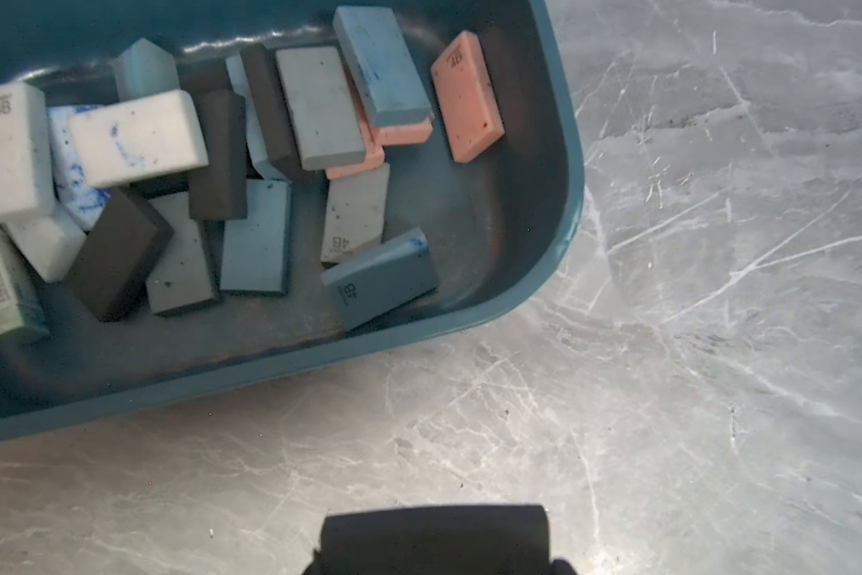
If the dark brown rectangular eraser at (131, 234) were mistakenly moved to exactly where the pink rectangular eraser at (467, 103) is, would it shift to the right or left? right
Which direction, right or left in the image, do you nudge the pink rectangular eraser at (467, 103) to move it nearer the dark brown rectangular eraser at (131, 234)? left
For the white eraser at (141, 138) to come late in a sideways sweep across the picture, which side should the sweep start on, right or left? right
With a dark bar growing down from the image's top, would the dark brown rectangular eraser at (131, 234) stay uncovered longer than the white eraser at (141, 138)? yes
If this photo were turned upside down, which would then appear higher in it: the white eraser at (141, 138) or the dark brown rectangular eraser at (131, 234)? the dark brown rectangular eraser
